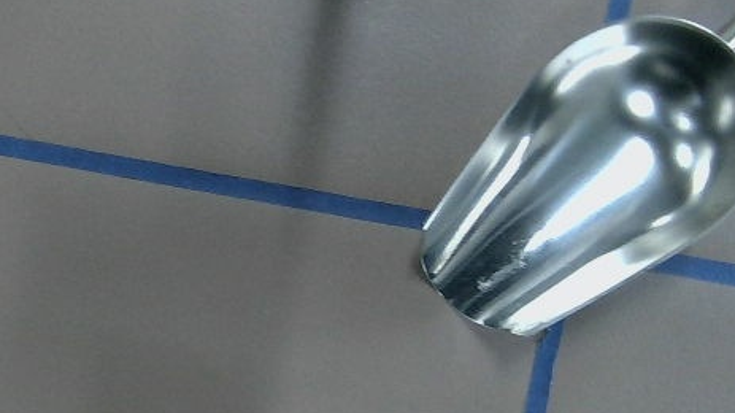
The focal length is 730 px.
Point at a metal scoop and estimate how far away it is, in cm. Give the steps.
Position in the image: (624, 151)
Edge pixels: (557, 58), (671, 254)
Span in pixels = √((671 − 557)² + (254 − 58)²) = 227 px
Actual span ≈ 9.5 cm
Depth = focal length × actual span ÷ span in pixels = 730 × 9.5 ÷ 227 = 30.6 cm
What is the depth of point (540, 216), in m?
0.324
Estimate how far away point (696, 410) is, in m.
0.341
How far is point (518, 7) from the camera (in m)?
0.342
